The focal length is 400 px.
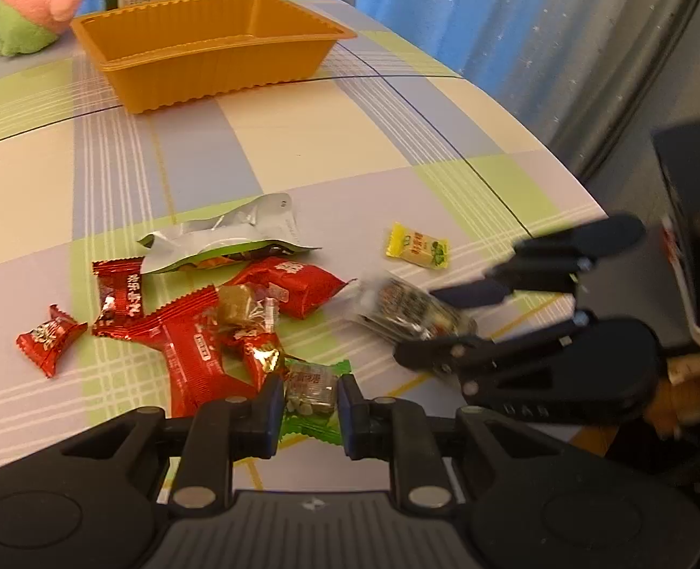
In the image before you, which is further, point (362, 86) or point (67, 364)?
point (362, 86)

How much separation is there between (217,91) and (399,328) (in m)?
0.30

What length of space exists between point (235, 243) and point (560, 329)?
0.18 meters

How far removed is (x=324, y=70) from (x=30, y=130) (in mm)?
349

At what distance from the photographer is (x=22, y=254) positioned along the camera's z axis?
0.698 feet

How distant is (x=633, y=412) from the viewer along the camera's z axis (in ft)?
0.40

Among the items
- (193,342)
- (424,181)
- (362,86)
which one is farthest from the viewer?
(362,86)

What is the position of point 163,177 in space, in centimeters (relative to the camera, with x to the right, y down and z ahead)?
(-14.6, -8.5, 28.5)

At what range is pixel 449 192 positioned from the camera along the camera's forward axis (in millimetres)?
357

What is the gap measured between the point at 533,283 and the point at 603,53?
1.16 meters

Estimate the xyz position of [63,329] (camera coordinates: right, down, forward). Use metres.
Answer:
(-0.156, 0.025, 0.179)

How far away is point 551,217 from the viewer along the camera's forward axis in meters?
0.38

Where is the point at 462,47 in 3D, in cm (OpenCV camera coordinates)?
(32.3, -64.8, 93.9)

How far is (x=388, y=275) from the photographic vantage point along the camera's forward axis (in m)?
0.28

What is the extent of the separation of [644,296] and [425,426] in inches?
5.26

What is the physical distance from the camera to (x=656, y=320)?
0.13 metres

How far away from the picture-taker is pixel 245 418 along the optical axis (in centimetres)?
9.5

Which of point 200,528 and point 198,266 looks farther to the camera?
point 198,266

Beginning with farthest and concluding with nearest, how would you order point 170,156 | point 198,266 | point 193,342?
point 170,156 > point 198,266 > point 193,342

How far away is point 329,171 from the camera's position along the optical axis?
0.33 m

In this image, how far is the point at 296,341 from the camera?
0.23 m

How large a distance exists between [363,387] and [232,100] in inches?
12.32

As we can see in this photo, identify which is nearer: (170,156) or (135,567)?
(135,567)
